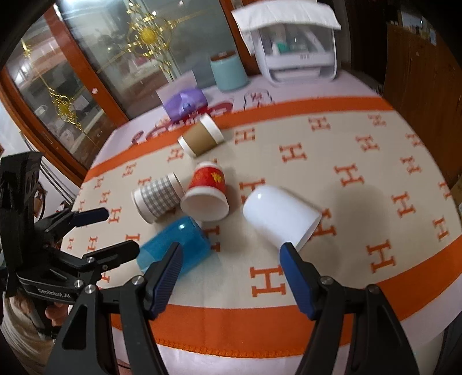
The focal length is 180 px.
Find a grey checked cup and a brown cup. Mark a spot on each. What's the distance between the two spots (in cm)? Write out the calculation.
Grey checked cup: at (157, 199), depth ≈ 28.0 cm
Brown cup: at (201, 138), depth ≈ 34.2 cm
Difference in the image plane ≈ 13.8 cm
Depth difference = 34.2 − 28.0 = 6.2 cm
Total distance = √(difference in the image plane² + depth difference²) = √(13.8² + 6.2²) = 15.1 cm
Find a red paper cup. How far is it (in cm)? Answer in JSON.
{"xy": [206, 193], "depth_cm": 23.6}
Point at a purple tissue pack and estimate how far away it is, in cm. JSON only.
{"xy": [185, 102], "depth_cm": 48.3}
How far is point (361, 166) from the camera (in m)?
0.25
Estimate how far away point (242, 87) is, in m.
0.52
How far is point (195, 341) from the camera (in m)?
0.19
